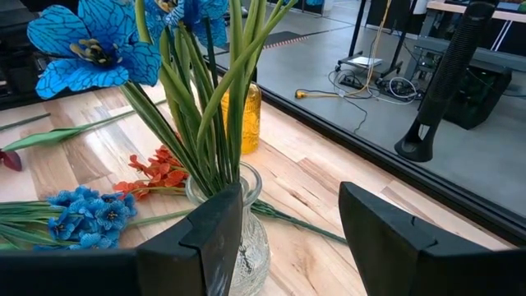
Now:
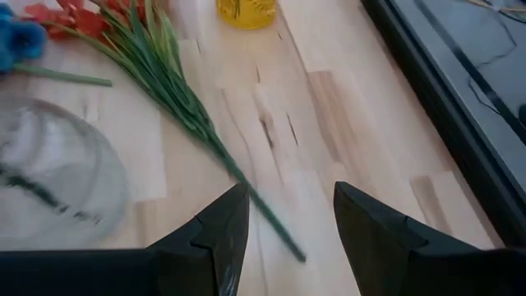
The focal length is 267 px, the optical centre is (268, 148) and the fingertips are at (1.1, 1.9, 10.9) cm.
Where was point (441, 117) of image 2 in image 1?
[371, 157]
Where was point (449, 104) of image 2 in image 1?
[370, 148]
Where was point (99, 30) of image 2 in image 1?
[181, 180]
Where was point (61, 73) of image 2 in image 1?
[158, 217]
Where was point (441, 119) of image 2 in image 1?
[372, 158]
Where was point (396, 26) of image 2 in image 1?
[319, 122]
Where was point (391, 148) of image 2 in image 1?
[361, 181]
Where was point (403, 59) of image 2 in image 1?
[335, 137]
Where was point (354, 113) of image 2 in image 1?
[333, 172]
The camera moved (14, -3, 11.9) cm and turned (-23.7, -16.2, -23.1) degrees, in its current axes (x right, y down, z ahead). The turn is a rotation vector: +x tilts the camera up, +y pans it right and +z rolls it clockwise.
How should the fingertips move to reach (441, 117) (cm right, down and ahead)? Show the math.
Same point in image 1: (371, 157)
Lens distortion: small
Corrected for the turn = (371, 157) rotated by (23.7, 16.2, 23.1) degrees = (487, 104)
Shift in x = 487 − 441 = 46 px
Pixels from centre = 487 − 268 = 219 px
Depth = (focal length × move right − pixels from centre × move ahead) / shift = (267 × 14 − 219 × 11.9) / 46 = (3738 − 2606.1) / 46 = 1131.9 / 46 = 24.6 cm
Right of the camera ≈ 16.2 cm
Down from the camera ≈ -2.9 cm
From the fingertips = (right, down, depth) − fingertips = (16.2, -2.9, 24.6) − (1.1, 1.9, 10.9) = (15.1, -4.8, 13.7) cm
Would closing now pinch that exact spot? no
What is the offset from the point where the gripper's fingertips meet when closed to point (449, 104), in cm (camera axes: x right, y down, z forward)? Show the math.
Same point in image 1: (370, 148)
Lens distortion: small
Corrected for the turn = (370, 148) rotated by (23.7, 16.2, 23.1) degrees = (493, 93)
Shift in x = 493 − 449 = 44 px
Pixels from centre = 493 − 268 = 225 px
Depth = (focal length × move right − pixels from centre × move ahead) / shift = (267 × 14 − 225 × 11.9) / 44 = (3738 − 2677.5) / 44 = 1060.5 / 44 = 24.1 cm
Right of the camera ≈ 16.6 cm
Down from the camera ≈ -4.0 cm
From the fingertips = (right, down, depth) − fingertips = (16.6, -4.0, 24.1) − (1.1, 1.9, 10.9) = (15.5, -5.9, 13.2) cm
Would closing now pinch that exact spot? no
